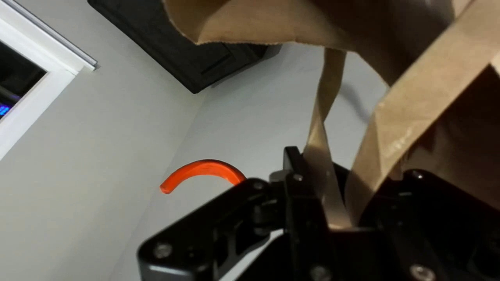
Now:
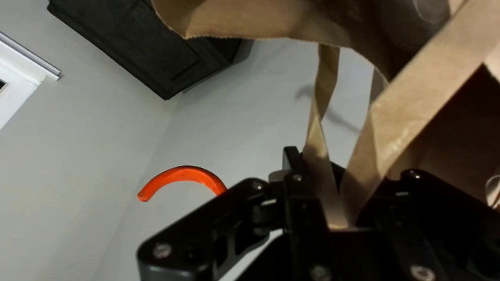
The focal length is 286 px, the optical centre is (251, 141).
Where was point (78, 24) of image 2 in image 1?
[115, 16]
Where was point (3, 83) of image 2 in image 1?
[44, 72]
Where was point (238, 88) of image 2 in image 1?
[267, 85]
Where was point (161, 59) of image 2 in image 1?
[191, 53]
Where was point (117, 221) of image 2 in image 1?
[142, 210]
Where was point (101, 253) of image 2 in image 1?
[126, 239]
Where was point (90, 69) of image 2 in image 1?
[124, 61]
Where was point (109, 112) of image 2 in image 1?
[140, 103]
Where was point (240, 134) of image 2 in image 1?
[266, 131]
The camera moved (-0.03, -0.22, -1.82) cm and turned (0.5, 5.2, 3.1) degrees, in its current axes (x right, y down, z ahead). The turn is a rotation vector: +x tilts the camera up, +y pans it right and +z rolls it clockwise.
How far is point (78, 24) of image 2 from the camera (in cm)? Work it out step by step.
Match in image 1: (115, 16)
Lens distortion: small
Corrected for the turn = (115, 16) rotated by (-0.5, -5.2, -3.1) degrees = (75, 21)
Parallax in x = 75 - 78 = -3 px, too small to triangulate
Estimated depth: about 118.0 cm
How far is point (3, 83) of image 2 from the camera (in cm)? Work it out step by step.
Match in image 1: (44, 72)
Lens distortion: small
Corrected for the turn = (44, 72) rotated by (-0.5, -5.2, -3.1) degrees = (-2, 82)
Parallax in x = -2 - 3 = -5 px, too small to triangulate
Estimated depth: about 121.1 cm
